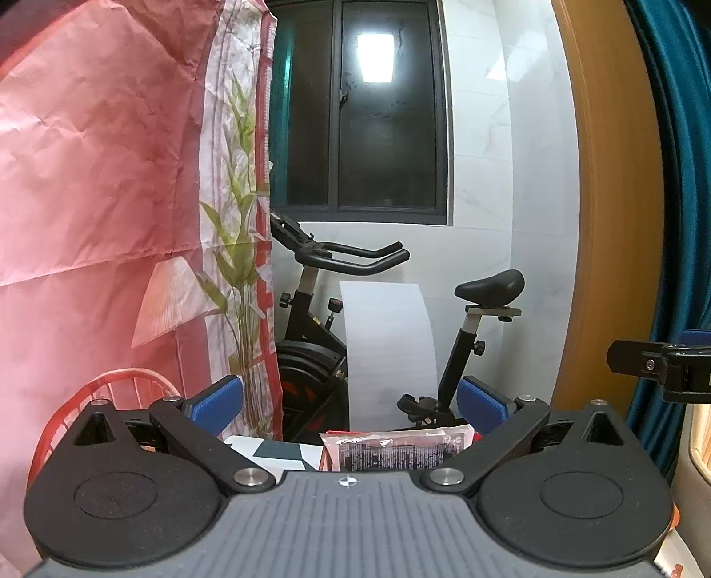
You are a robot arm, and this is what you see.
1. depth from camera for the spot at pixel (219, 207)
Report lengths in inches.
23.8 in
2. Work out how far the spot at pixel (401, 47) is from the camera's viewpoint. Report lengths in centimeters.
115.9 cm
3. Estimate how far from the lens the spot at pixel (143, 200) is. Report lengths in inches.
15.7 in
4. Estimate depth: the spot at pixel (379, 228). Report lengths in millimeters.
1265 mm
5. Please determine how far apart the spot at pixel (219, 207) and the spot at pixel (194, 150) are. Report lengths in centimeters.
13.3 cm
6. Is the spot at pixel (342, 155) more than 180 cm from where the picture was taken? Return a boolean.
false
